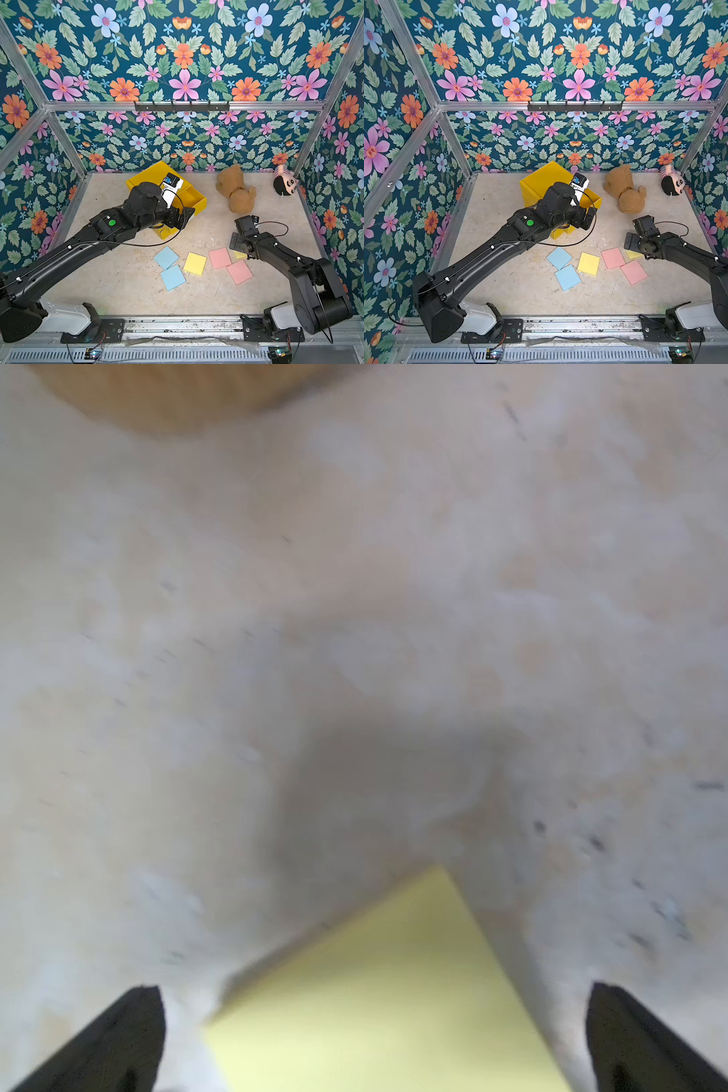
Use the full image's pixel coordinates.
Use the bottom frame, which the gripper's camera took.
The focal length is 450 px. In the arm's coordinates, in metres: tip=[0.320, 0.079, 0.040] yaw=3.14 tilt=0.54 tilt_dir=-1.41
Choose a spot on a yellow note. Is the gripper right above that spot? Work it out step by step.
Yellow note: at (395, 1046)
Spot straight below the gripper: (376, 957)
Offset right in the image ~ 0.005 m
Offset up in the image ~ -0.022 m
Image right, in the arm's axes = (cos(yaw), sin(yaw)) = (cos(3.14), sin(3.14)) = (-1.000, 0.002)
Image up, in the arm's axes = (-sin(yaw), cos(yaw)) = (-0.002, -1.000)
Move = offset right * image right + offset up * image up = 0.005 * (-1.000, 0.002) + (-0.022) * (-0.002, -1.000) = (-0.005, 0.022) m
Target = tip + move = (0.320, 0.079) + (-0.005, 0.022) = (0.315, 0.101) m
Length of the move = sqrt((-0.005)**2 + 0.022**2) = 0.023 m
Lined up (within 0.02 m)? 0.023 >= 0.02, so no
